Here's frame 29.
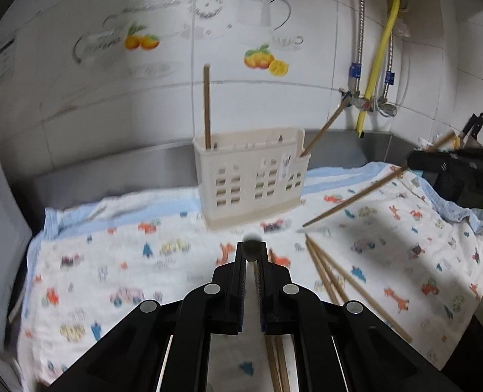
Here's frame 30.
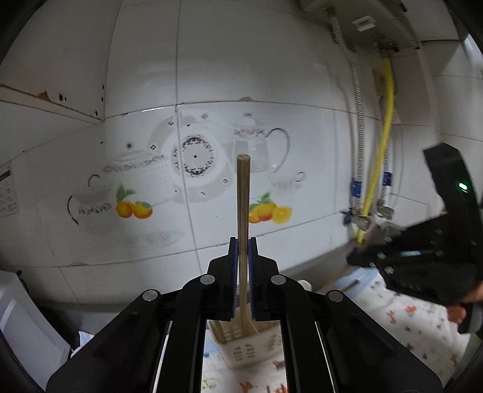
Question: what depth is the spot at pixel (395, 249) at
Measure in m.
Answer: 0.137

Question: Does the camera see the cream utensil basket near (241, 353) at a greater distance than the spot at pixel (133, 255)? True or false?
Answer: False.

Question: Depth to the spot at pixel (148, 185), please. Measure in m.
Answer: 0.269

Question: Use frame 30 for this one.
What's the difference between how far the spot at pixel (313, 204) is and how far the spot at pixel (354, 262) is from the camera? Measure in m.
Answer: 0.224

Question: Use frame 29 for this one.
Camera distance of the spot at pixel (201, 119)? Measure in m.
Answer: 0.382

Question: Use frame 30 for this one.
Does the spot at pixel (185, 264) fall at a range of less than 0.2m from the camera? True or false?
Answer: False.

